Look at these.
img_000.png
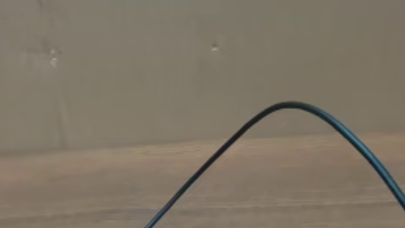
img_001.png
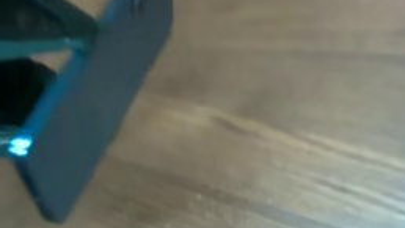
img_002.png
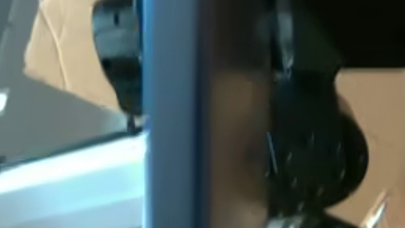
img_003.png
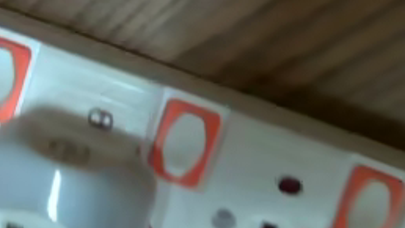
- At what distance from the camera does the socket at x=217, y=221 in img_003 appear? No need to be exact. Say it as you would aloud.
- Fourteen centimetres
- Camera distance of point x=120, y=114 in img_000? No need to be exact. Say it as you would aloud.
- Sixty-one centimetres
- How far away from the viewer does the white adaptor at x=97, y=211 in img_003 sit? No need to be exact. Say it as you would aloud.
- Eleven centimetres
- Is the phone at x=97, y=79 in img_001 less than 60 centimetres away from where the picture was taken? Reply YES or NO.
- YES
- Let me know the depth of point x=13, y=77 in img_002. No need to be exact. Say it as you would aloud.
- Three hundred sixty-four centimetres
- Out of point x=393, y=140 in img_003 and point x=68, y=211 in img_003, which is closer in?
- Point x=68, y=211 in img_003
